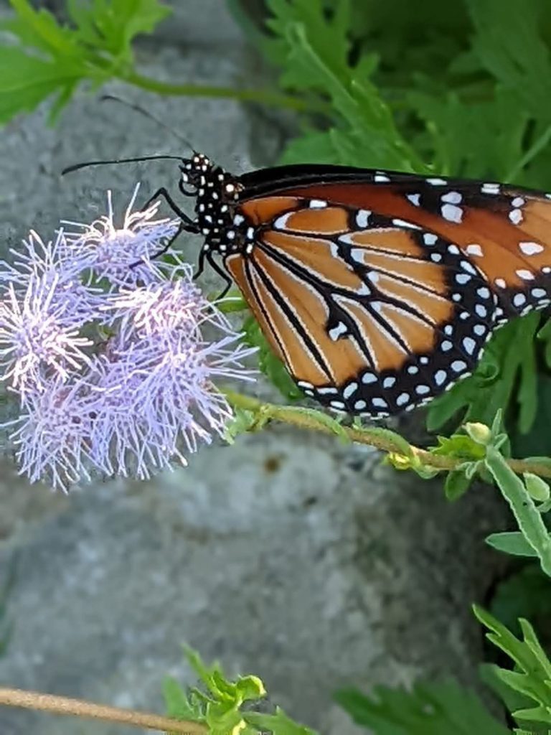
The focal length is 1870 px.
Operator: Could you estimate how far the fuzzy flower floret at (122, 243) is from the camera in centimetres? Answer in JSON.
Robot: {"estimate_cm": 20.9}
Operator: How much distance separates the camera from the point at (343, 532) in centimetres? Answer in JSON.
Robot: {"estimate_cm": 30.0}
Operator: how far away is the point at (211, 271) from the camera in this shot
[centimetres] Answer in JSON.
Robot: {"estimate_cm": 22.1}
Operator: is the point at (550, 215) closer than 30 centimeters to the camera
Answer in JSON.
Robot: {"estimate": true}
